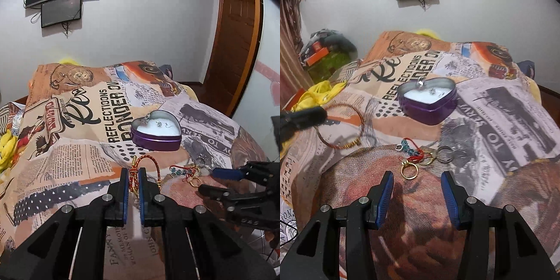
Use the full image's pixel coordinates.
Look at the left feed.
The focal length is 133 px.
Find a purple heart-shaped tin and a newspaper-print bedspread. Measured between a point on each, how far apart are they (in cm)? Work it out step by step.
Purple heart-shaped tin: at (156, 142), depth ≈ 23.5 cm
Newspaper-print bedspread: at (82, 138), depth ≈ 23.9 cm
Gap across the image ≈ 13.9 cm
Depth gap = 23.9 - 23.5 = 0.4 cm
Total distance = √(gap across the image² + depth gap²) = √(13.9² + 0.4²) = 13.9 cm
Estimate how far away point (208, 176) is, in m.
0.201
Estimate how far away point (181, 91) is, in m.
0.494
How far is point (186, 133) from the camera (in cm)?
28.0
